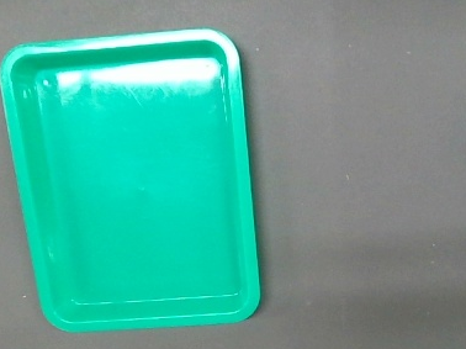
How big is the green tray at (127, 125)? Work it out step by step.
Actual size ≈ 33.0 cm
Opposite edges: (117, 37), (142, 327)
Apparent size = √((142 - 117)² + (327 - 37)²) = 291 px
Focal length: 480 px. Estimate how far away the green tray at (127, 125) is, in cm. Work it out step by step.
Depth = focal length × actual size / apparent size = 480 × 33.0 / 291 = 54.4 cm
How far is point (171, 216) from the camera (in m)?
0.568
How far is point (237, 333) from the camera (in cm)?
59.9
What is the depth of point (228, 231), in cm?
57.0
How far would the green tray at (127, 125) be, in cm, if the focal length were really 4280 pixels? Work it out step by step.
Depth = focal length × actual size / apparent size = 4280 × 33.0 / 291 = 485.4 cm
